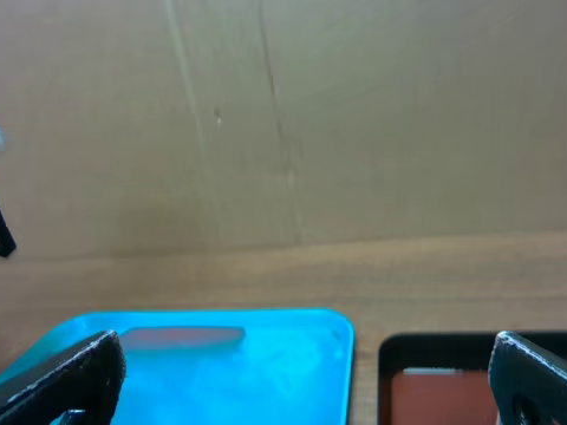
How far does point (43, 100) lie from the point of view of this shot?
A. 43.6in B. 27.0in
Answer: B. 27.0in
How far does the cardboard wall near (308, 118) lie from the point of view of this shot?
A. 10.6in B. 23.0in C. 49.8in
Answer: B. 23.0in
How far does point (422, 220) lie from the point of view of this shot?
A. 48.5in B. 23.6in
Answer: B. 23.6in
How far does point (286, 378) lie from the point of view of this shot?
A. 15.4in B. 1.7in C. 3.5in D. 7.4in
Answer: A. 15.4in
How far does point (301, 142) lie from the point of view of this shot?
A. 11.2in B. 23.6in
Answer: B. 23.6in
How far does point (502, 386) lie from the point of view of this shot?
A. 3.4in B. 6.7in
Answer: A. 3.4in
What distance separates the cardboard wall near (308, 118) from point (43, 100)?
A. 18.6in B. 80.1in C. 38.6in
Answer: A. 18.6in
